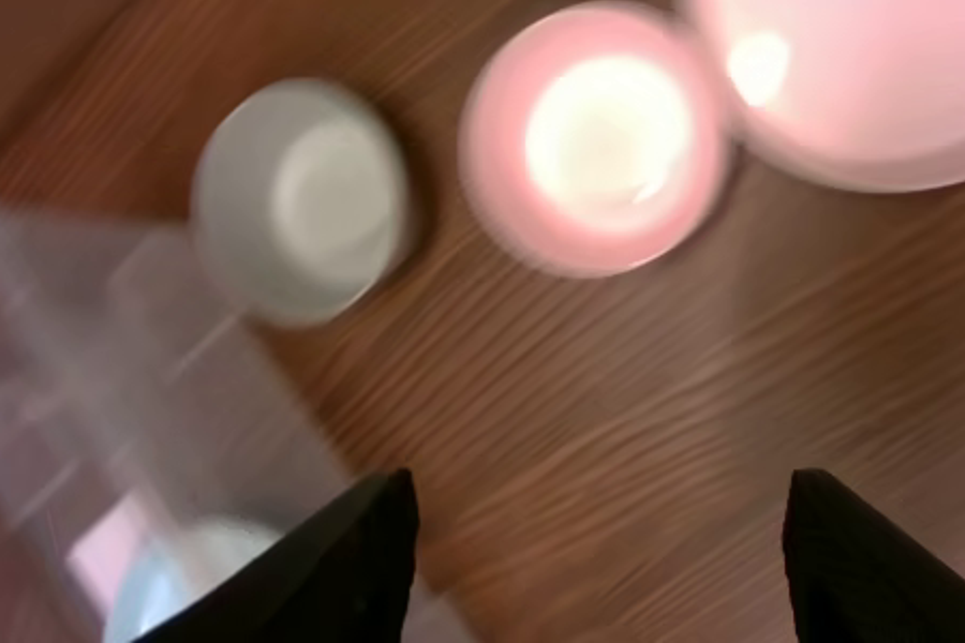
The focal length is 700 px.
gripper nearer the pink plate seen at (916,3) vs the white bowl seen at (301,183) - The pink plate
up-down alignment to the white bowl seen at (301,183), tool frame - 2.3 inches down
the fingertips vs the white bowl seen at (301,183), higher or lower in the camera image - Lower
